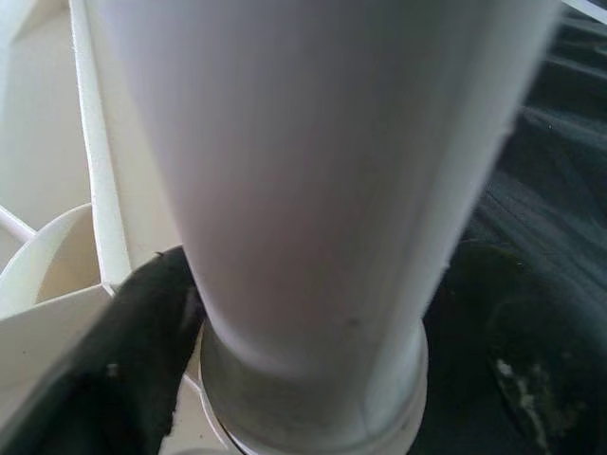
The range from the camera to the point at [388, 28] is 46 millimetres.
The point at [344, 147] lies at roughly 60 millimetres from the camera.
The z-distance from the camera to the point at [410, 383] is 72 millimetres.
